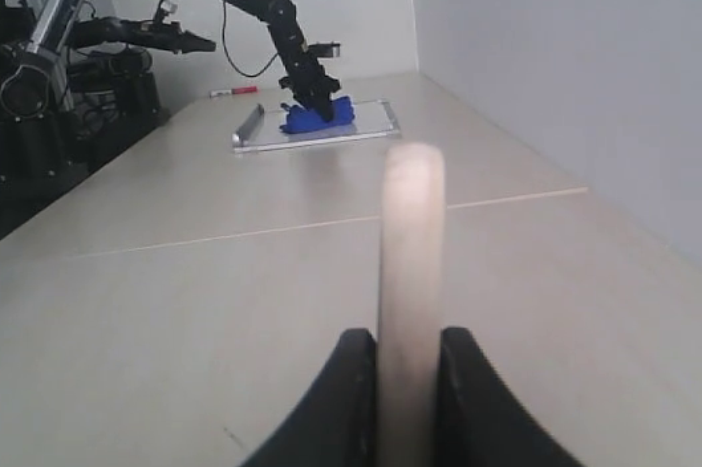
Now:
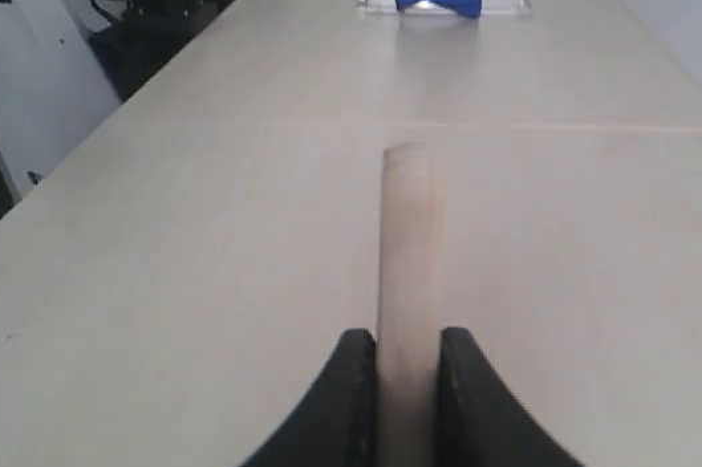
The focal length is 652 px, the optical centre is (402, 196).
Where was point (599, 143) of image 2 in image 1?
[466, 214]
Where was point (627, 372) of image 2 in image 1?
hidden
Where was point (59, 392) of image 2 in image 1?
out of view
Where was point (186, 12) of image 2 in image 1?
[51, 172]
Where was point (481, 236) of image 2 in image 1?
[351, 305]
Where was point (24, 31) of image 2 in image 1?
out of view
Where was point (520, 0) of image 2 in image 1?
[390, 125]
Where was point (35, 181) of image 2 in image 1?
out of view
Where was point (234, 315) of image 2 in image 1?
[73, 422]
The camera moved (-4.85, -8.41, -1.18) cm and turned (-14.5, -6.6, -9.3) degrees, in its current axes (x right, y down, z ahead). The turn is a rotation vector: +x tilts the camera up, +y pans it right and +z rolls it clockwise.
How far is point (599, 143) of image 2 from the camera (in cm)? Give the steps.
Match in image 1: (466, 214)
Lens distortion: small
Corrected for the turn = (466, 214) rotated by (14.5, 6.6, 9.3) degrees = (555, 63)
Shift in y = 63 − 143 = -80 px
Pixels from centre = 63 − 196 = -133 px
Depth = (focal length × move down − pixels from centre × move ahead) / shift = (652 × (-8.41) − (-133) × (-1.18)) / (-80) = (-5483.32 − 156.94) / (-80) = -5640.26 / (-80) = 70.5 cm
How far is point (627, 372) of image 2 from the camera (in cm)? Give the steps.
Match in image 1: hidden, so can't triangulate
Estimated depth ≈ 42.0 cm
